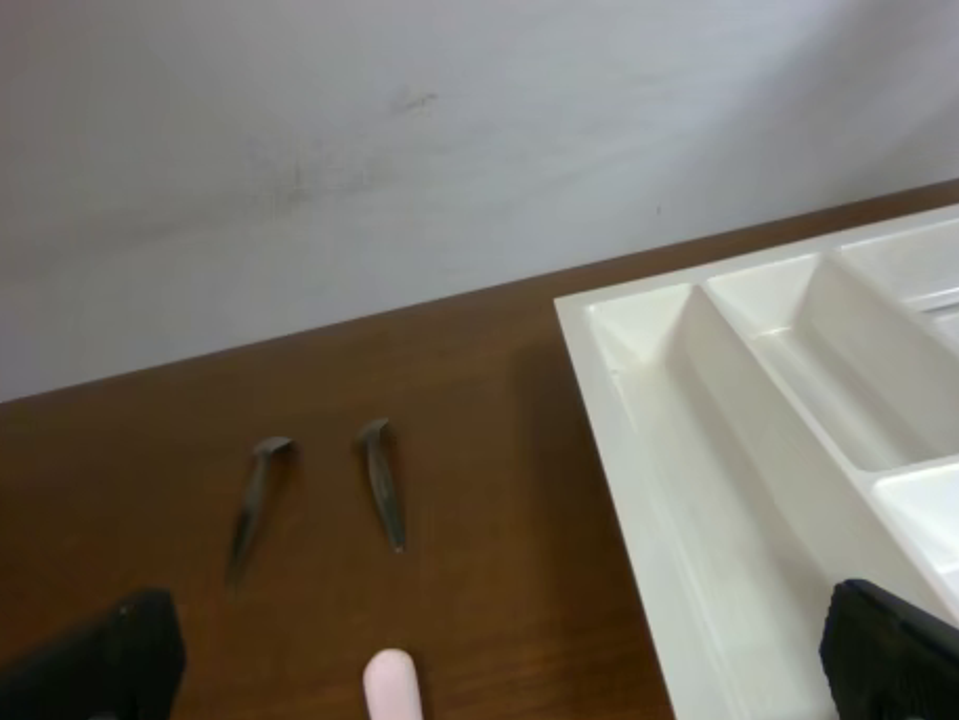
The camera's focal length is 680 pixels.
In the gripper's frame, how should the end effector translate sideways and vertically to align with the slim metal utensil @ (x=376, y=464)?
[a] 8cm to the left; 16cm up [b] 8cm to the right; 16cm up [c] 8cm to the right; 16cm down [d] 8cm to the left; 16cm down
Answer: d
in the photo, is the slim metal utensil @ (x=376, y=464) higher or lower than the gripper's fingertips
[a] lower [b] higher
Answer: b
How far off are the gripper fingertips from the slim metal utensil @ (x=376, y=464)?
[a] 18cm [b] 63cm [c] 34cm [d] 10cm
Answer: c
